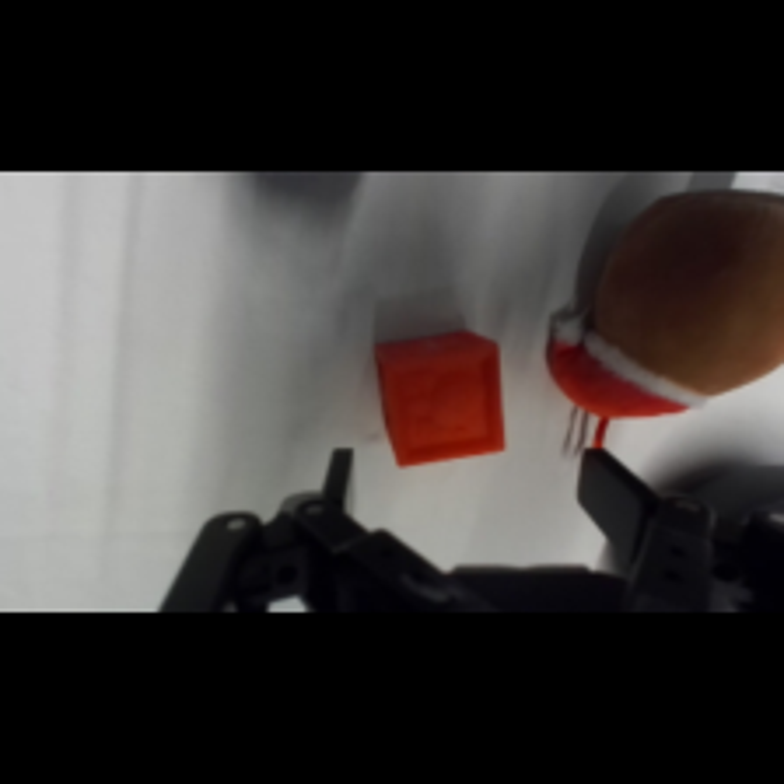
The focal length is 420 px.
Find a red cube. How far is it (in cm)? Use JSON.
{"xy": [442, 397], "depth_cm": 20.1}
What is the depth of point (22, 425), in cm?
23.1
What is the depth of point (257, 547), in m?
0.10
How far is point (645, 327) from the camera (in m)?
0.20
